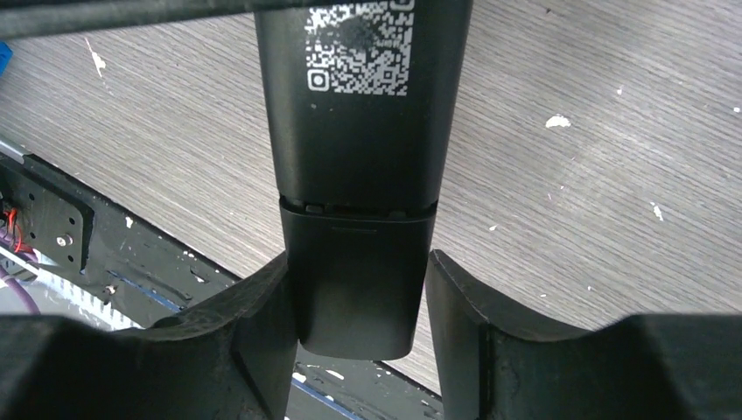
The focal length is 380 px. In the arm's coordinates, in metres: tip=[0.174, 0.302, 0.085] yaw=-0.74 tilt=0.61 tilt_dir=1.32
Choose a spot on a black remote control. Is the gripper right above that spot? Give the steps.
Black remote control: at (353, 166)
Spot straight below the gripper: (365, 254)
Gap right in the picture ≈ 0.016 m (measured parallel to the ground, though from here the point appears left of the landing spot)
Gap up in the picture ≈ 0.047 m
Picture right, in the arm's axes = (cos(yaw), sin(yaw)) = (cos(-0.74), sin(-0.74)) = (0.738, -0.674)
Picture up, in the arm's axes = (-sin(yaw), cos(yaw)) = (0.674, 0.738)
Move = gap right * picture right + gap up * picture up = 0.016 * (0.738, -0.674) + 0.047 * (0.674, 0.738) = (0.043, 0.024) m
Goal = tip + move = (0.174, 0.302) + (0.043, 0.024) = (0.217, 0.326) m
Distance to move = sqrt(0.043^2 + 0.024^2) = 0.049 m
Lined up (within 0.02 m)? 0.049 >= 0.02, so no
